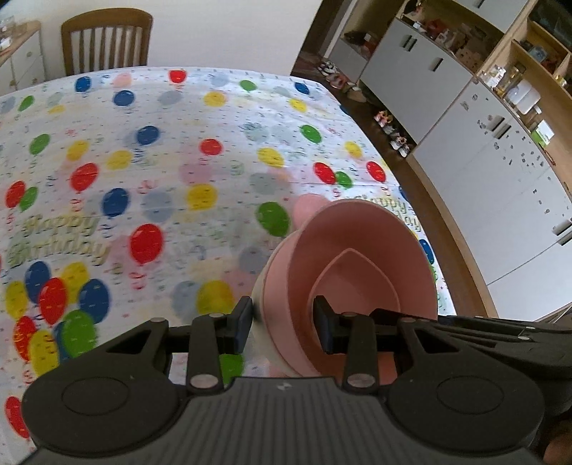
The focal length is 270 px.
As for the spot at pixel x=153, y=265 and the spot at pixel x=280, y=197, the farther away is the spot at pixel x=280, y=197.
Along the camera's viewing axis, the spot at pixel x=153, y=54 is 89.8 cm out.
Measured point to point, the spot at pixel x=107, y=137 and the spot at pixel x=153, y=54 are 93.7 cm apart.
